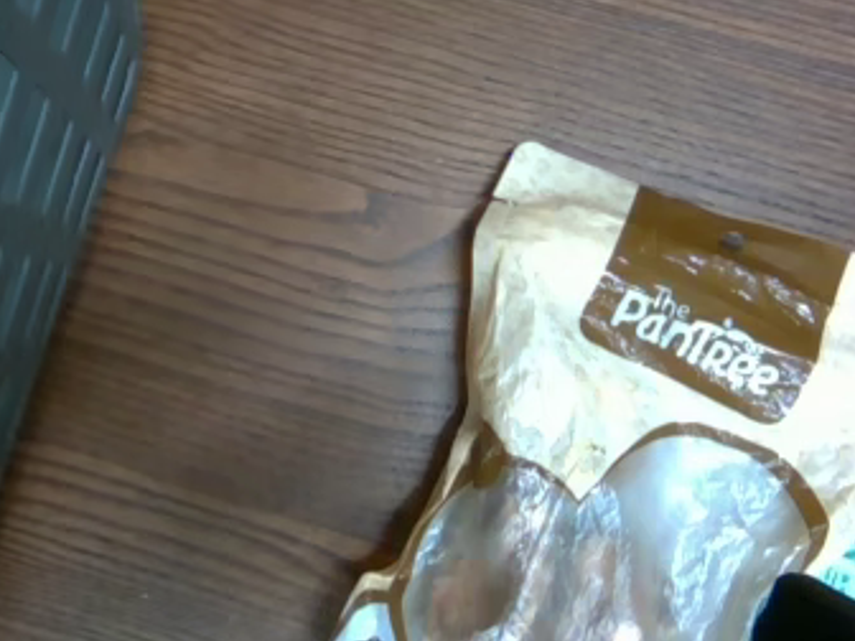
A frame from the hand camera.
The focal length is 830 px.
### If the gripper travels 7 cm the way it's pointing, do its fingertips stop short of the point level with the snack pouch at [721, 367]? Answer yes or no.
Yes.

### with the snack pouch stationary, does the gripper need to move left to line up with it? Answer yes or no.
No.

